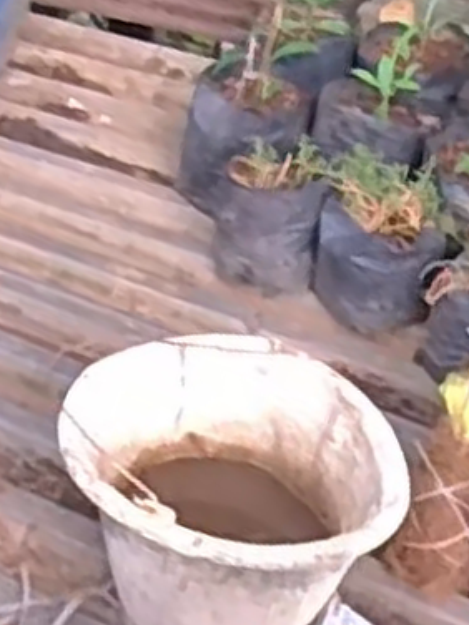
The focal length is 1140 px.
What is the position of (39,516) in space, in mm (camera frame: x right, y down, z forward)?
(-168, 174, 1001)

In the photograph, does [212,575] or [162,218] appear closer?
[212,575]

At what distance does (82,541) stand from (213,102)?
1.732ft

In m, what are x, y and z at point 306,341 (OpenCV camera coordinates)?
(0.075, 0.029, 1.200)

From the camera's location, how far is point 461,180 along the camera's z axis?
1143mm

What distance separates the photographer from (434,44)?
4.497 ft

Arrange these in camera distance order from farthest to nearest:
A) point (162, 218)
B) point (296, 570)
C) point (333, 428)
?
point (162, 218), point (333, 428), point (296, 570)

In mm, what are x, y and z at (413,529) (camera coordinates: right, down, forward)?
(141, 170, 938)

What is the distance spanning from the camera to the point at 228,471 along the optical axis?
3.183 ft

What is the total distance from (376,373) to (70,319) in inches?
12.63

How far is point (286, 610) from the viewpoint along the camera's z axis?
0.854 meters

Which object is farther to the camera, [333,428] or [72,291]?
[72,291]

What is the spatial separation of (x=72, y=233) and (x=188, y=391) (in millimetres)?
432

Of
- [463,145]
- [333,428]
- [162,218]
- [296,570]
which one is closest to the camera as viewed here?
[296,570]

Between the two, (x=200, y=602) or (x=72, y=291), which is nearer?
(x=200, y=602)

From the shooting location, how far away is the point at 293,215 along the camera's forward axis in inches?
45.77

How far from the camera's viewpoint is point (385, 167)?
3.823ft

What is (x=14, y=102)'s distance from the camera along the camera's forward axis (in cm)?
148.6

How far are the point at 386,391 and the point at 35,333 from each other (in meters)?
0.361

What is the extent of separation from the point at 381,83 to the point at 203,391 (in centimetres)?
49.6

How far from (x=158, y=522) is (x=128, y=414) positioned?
171 mm

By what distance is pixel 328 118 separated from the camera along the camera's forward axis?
4.037 feet

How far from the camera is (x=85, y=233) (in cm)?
131.4
